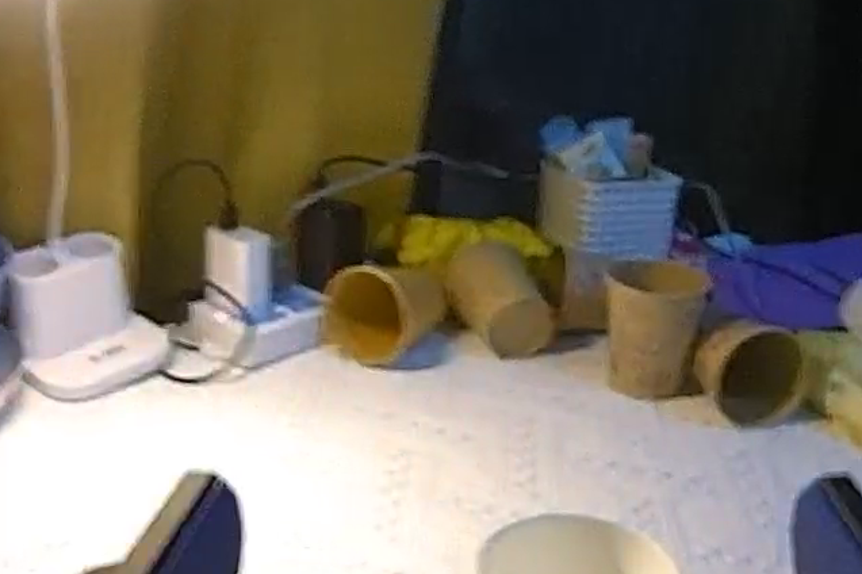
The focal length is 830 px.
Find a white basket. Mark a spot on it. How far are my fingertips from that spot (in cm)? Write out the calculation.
Where the fingertips would meet: pixel (511, 491), depth: about 13.1 cm
White basket: pixel (624, 217), depth: about 70.4 cm
Forward = object depth - fingertip depth = 70.4 - 13.1 = 57.3 cm
Right of the fingertips: about 9.5 cm
Down from the fingertips: about -8.4 cm
Distance = sqrt(forward^2 + right^2 + down^2) = sqrt(57.3^2 + 9.5^2 + (-8.4)^2) = 58.7 cm
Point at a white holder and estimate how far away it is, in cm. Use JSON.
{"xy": [83, 339], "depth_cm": 50.4}
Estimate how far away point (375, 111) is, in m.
0.670
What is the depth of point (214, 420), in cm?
47.4
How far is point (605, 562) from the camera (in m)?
0.292
